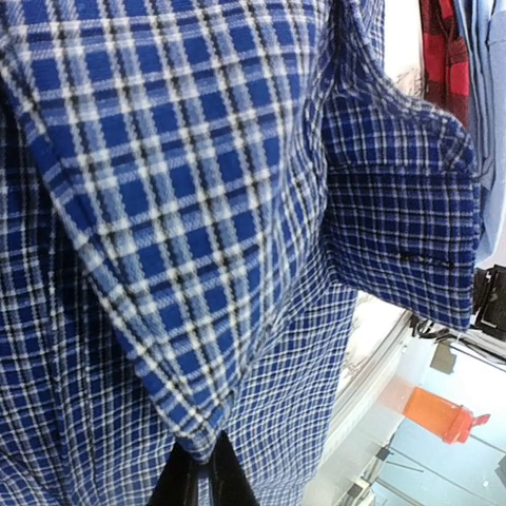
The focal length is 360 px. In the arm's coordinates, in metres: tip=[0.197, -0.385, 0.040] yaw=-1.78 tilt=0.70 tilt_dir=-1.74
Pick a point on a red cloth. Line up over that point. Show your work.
Red cloth: at (445, 50)
Where the gripper would land: (151, 395)
Offset right in the image ≈ 0.230 m
Offset up in the image ≈ 0.146 m
Image right, in the arm's axes = (cos(yaw), sin(yaw)) = (cos(-1.78), sin(-1.78)) = (-0.208, -0.978)
Image up, in the arm's axes = (-sin(yaw), cos(yaw)) = (0.978, -0.208)
Move = offset right × image right + offset up × image up = 0.230 × (-0.208, -0.978) + 0.146 × (0.978, -0.208) = (0.095, -0.255) m
Target = tip + move = (0.197, -0.385) + (0.095, -0.255) = (0.292, -0.640) m
Distance to move = √(0.095² + (-0.255)²) = 0.272 m
Already lined up (within 0.02 m)? 0.272 ≥ 0.02, so no
